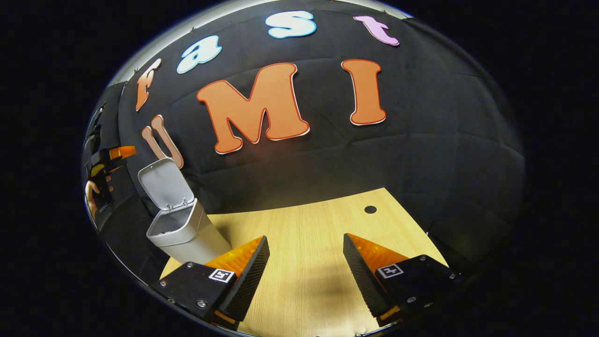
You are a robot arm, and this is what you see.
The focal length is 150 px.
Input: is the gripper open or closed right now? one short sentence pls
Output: The gripper is open.
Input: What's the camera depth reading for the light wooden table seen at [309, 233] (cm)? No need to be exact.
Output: 53
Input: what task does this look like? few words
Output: Probably something with the bin, exact task unclear
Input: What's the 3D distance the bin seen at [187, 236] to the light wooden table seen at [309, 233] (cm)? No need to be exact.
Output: 43
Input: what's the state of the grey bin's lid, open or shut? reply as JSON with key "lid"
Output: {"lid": "open"}
